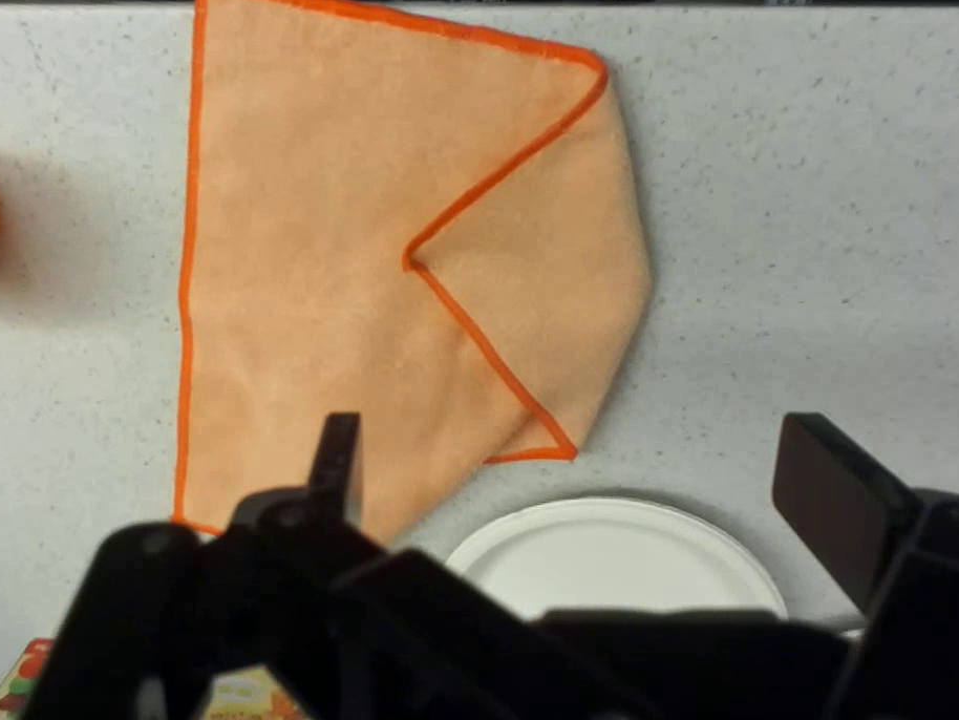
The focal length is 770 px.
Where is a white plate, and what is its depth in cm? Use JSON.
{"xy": [595, 553], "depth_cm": 38.8}
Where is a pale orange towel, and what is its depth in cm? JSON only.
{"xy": [418, 267], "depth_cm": 33.0}
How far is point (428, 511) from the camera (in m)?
0.40
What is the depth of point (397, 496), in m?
0.38
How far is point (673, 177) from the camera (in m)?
0.31
